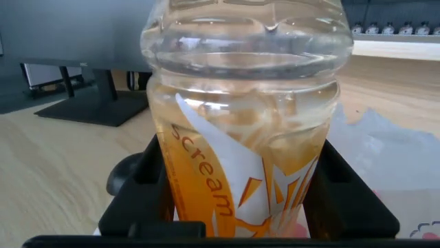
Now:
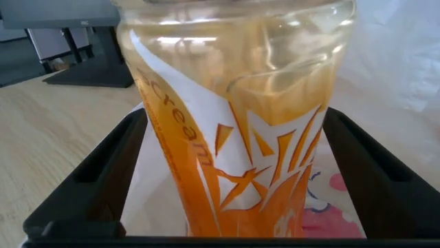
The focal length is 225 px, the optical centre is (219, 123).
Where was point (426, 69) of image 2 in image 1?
[380, 128]
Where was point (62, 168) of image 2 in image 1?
[51, 210]
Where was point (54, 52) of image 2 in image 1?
[45, 79]
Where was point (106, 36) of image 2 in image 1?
[101, 75]
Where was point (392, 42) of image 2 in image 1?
[353, 104]
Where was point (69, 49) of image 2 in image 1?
[60, 78]
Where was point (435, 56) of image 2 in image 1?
[386, 118]
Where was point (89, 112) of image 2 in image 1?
[79, 151]
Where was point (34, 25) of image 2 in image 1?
[32, 61]
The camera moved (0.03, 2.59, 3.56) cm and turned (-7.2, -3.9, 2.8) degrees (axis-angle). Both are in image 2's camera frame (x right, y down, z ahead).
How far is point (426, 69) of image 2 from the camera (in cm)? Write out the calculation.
Match in image 1: (380, 128)
Lens distortion: small
Without the rotation = (380, 128) rotated by (7.2, 3.9, -2.8) degrees = (405, 90)
Disparity in x = 405 - 426 = -21 px
Pixels from centre = 405 - 219 = 186 px
Depth = (focal length * move right - pixels from centre * move ahead) / disparity = (225 * 0.03 - 186 * 3.56) / (-21) = (6.75 - 662.16) / (-21) = -655.41 / (-21) = 31.2 cm
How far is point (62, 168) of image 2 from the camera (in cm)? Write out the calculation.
Match in image 1: (51, 210)
Lens distortion: small
Without the rotation = (51, 210) rotated by (7.2, 3.9, -2.8) degrees = (83, 183)
Disparity in x = 83 - 62 = 21 px
Pixels from centre = 83 - 219 = -136 px
Depth = (focal length * move right - pixels from centre * move ahead) / disparity = (225 * 0.03 - (-136) * 3.56) / 21 = (6.75 - (-484.16)) / 21 = 490.91 / 21 = 23.4 cm
